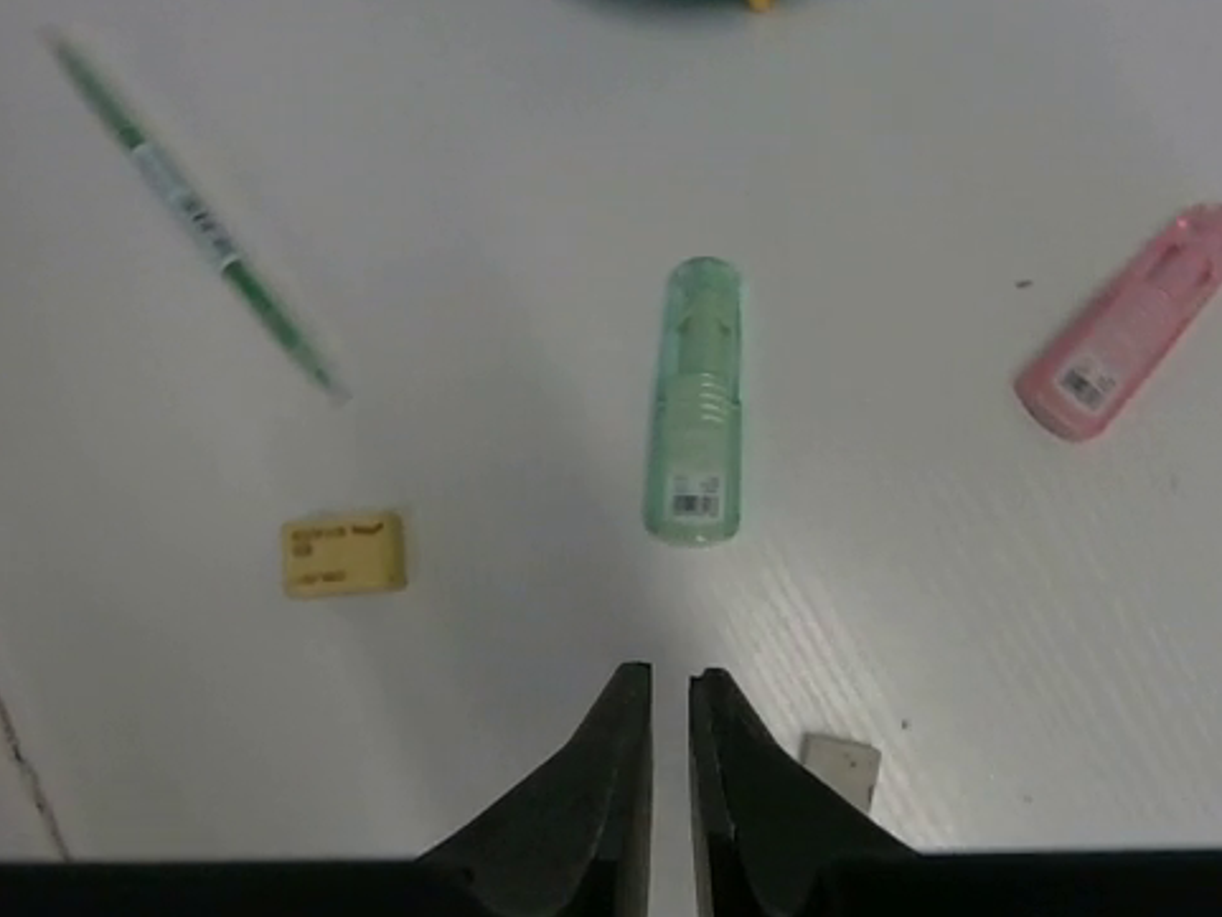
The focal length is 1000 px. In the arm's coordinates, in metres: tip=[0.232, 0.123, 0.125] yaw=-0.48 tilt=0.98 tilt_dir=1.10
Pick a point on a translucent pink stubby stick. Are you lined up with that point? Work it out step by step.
Translucent pink stubby stick: at (1101, 361)
Spot straight below the gripper: (684, 687)
Gap right in the picture: about 0.121 m
Gap up in the picture: about 0.092 m
Picture right, in the arm's axes = (cos(yaw), sin(yaw)) = (cos(-0.48), sin(-0.48)) = (0.887, -0.462)
Picture up, in the arm's axes = (-sin(yaw), cos(yaw)) = (0.462, 0.887)
Move = gap right * picture right + gap up * picture up = 0.121 * (0.887, -0.462) + 0.092 * (0.462, 0.887) = (0.150, 0.026) m
New position = tip + move = (0.232, 0.123) + (0.150, 0.026) = (0.382, 0.149) m
Distance to move = sqrt(0.150^2 + 0.026^2) = 0.152 m
Lined up (within 0.02 m)? 0.152 >= 0.02, so no
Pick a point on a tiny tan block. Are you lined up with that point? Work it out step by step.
Tiny tan block: at (339, 555)
Spot straight below the gripper: (684, 687)
Gap right in the picture: about -0.098 m
Gap up in the picture: about 0.039 m
Picture right, in the arm's axes = (cos(yaw), sin(yaw)) = (cos(-0.48), sin(-0.48)) = (0.887, -0.462)
Picture up, in the arm's axes = (-sin(yaw), cos(yaw)) = (0.462, 0.887)
Move = gap right * picture right + gap up * picture up = -0.098 * (0.887, -0.462) + 0.039 * (0.462, 0.887) = (-0.069, 0.080) m
New position = tip + move = (0.232, 0.123) + (-0.069, 0.080) = (0.163, 0.203) m
Distance to move = sqrt((-0.069)^2 + 0.080^2) = 0.106 m
Lined up (within 0.02 m)? 0.106 >= 0.02, so no
